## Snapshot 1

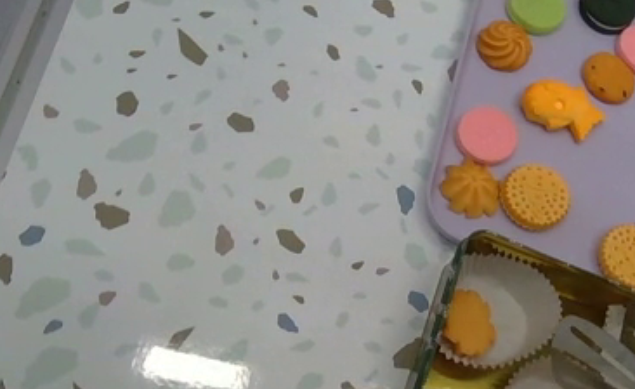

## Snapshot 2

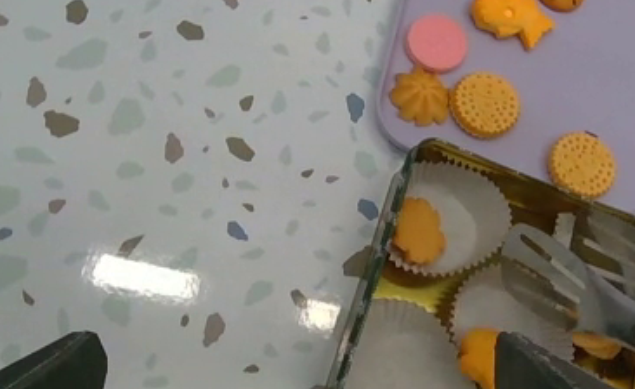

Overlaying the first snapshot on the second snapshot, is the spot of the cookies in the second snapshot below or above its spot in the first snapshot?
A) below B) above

B

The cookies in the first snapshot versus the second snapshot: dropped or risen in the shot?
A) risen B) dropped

B

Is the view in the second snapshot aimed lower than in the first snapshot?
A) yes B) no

A

